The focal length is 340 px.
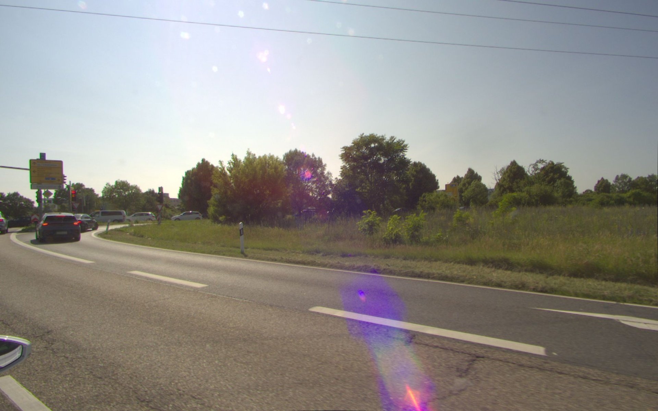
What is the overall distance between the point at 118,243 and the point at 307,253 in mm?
10358

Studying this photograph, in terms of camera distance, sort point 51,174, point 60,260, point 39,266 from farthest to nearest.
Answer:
point 51,174 → point 60,260 → point 39,266

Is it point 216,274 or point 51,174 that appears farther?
point 51,174

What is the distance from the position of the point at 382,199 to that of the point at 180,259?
32.1 meters

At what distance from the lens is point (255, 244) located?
15017 millimetres

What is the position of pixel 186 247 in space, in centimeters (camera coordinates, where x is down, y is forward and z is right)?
(149, 1457, -619)

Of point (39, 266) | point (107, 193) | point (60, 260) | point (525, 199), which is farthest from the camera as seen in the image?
point (107, 193)

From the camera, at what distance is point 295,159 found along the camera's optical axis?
1520 inches

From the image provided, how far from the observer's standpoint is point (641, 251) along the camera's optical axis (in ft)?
27.3

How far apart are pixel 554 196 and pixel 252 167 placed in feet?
145

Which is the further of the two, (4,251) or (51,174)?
(51,174)

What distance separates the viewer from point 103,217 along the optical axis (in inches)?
1688

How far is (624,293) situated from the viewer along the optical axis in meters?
6.85

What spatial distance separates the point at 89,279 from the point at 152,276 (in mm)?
1289

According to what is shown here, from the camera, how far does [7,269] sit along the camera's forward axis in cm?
875

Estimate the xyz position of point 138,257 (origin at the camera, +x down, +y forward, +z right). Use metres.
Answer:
(1.48, 11.21, -6.34)

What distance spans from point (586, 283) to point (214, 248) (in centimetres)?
1251

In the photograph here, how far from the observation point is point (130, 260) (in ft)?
35.0

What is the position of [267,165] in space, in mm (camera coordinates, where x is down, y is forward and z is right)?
(-4527, 34308, -6270)

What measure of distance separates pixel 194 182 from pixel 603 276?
57435 millimetres

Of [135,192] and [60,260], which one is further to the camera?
[135,192]

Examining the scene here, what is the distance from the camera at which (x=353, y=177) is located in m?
36.1

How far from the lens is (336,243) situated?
46.4ft
